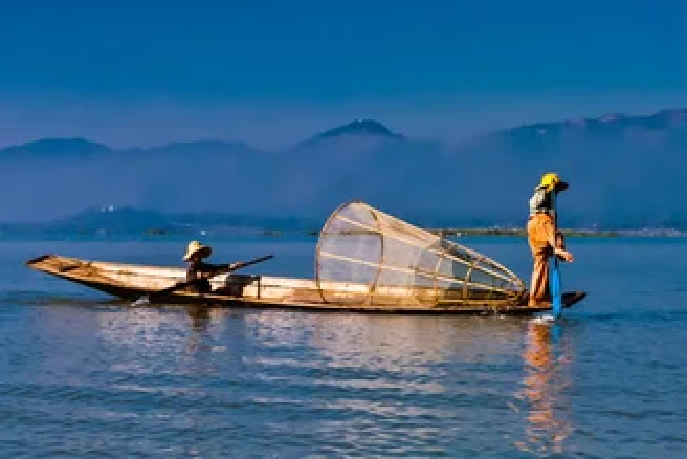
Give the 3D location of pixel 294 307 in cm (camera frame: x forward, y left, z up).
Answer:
(3470, 174, -279)

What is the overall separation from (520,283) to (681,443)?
18.9 metres

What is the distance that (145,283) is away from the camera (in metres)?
38.8

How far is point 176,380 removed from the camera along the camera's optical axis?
20140 mm

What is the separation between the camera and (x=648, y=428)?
14.7 meters

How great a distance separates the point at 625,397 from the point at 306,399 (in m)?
5.90

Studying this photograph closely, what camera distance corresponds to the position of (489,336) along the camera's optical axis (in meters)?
27.4

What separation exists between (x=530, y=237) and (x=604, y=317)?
667 cm

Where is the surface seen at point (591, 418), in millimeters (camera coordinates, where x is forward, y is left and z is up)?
(15626, -4096, -3118)

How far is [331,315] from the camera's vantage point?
1318 inches

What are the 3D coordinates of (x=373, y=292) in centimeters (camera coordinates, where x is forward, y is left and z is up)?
(3320, -106, -218)

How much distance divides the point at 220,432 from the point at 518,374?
26.1 feet

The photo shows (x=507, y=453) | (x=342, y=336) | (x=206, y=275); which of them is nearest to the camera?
(x=507, y=453)

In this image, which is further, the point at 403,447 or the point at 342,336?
the point at 342,336

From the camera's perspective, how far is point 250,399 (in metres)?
18.0

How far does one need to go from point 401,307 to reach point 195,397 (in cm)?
1503

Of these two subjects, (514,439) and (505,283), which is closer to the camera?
(514,439)

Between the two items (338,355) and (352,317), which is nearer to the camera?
(338,355)

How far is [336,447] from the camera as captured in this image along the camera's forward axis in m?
13.6

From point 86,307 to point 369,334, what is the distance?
14.8 m

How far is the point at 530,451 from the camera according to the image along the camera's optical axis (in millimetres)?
13225

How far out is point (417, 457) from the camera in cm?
1286

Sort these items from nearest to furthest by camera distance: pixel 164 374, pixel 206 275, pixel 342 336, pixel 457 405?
pixel 457 405
pixel 164 374
pixel 342 336
pixel 206 275
